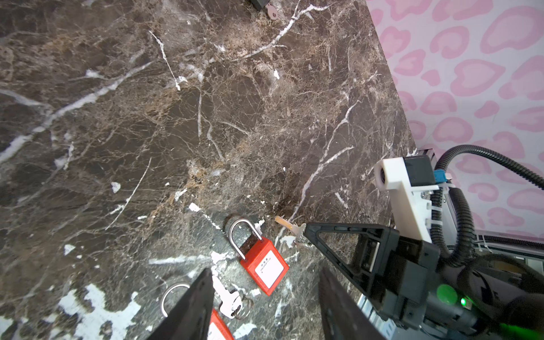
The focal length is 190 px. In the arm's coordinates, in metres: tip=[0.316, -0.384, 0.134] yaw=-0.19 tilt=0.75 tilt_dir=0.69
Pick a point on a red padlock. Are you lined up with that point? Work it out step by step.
Red padlock: pixel (263, 262)
Spot straight below the gripper: (202, 232)
Error right in the picture ~ 0.063 m
Error up in the picture ~ -0.036 m
Picture right, in the arm's axes = (cos(yaw), sin(yaw)) = (cos(-0.19), sin(-0.19)) = (0.982, -0.189)
Picture up, in the arm's axes = (-sin(yaw), cos(yaw)) = (0.189, 0.982)
Move = error right * picture right + error up * picture up = 0.063 * (0.982, -0.189) + (-0.036) * (0.189, 0.982) = (0.055, -0.047) m
Goal = tip + move = (0.316, -0.384) + (0.055, -0.047) = (0.371, -0.431) m
Distance to move = sqrt(0.055**2 + (-0.047)**2) = 0.072 m
Lined up (within 0.02 m)? 0.072 >= 0.02, so no
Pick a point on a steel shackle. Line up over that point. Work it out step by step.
Steel shackle: pixel (240, 220)
Spot straight below the gripper: (202, 232)
Error right in the picture ~ 0.039 m
Error up in the picture ~ 0.010 m
Picture right, in the arm's axes = (cos(yaw), sin(yaw)) = (cos(-0.19), sin(-0.19)) = (0.982, -0.189)
Picture up, in the arm's axes = (-sin(yaw), cos(yaw)) = (0.189, 0.982)
Move = error right * picture right + error up * picture up = 0.039 * (0.982, -0.189) + 0.010 * (0.189, 0.982) = (0.040, 0.002) m
Goal = tip + move = (0.316, -0.384) + (0.040, 0.002) = (0.356, -0.382) m
Distance to move = sqrt(0.040**2 + 0.002**2) = 0.040 m
Already lined up (within 0.02 m)? 0.040 >= 0.02, so no
